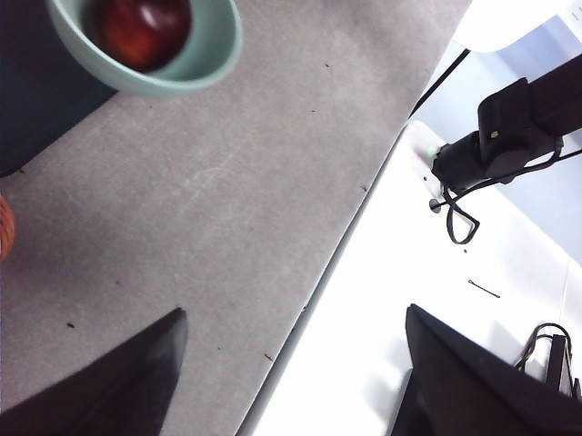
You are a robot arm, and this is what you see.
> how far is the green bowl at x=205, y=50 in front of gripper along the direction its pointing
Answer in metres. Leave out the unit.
0.243
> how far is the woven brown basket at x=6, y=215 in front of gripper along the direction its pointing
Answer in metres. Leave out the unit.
0.130
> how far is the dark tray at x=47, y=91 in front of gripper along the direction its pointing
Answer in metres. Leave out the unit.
0.247
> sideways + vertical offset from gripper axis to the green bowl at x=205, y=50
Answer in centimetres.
7.3 left, then 8.1 up
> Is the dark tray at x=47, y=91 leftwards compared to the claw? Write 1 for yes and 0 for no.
1
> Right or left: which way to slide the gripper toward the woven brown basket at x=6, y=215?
left
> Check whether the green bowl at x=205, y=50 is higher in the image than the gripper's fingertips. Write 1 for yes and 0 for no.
1
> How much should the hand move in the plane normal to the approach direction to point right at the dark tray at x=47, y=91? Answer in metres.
0.204 left, then 0.050 up
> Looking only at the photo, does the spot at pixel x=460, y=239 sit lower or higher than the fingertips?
higher
